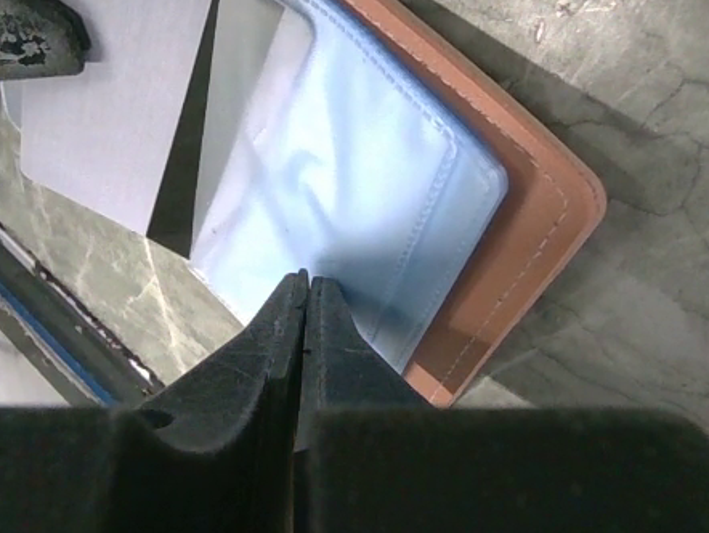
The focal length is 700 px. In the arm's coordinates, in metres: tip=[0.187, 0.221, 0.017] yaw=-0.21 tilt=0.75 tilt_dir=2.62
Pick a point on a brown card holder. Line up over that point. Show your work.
Brown card holder: pixel (547, 217)
Going straight down, the gripper lands at: (336, 269)
Offset right in the image ≈ 0.045 m
Offset up in the image ≈ 0.041 m
Image right, in the arm's axes = (cos(yaw), sin(yaw)) = (cos(-0.21), sin(-0.21)) = (0.978, -0.208)
Image up, in the arm's axes = (-sin(yaw), cos(yaw)) = (0.208, 0.978)
Move = offset right × image right + offset up × image up = 0.045 × (0.978, -0.208) + 0.041 × (0.208, 0.978) = (0.053, 0.031) m
Goal = tip + move = (0.187, 0.221) + (0.053, 0.031) = (0.240, 0.252) m
Distance to move = √(0.053² + 0.031²) = 0.061 m
Lined up before the move (within 0.02 m)? 0.061 ≥ 0.02, so no
